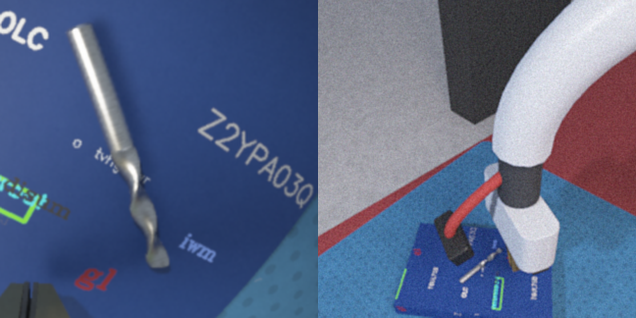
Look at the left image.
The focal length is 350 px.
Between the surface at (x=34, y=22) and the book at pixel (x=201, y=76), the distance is 5.1 cm.
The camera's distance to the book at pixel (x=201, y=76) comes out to 10.6 cm.
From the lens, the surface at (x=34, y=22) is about 8.8 cm away.
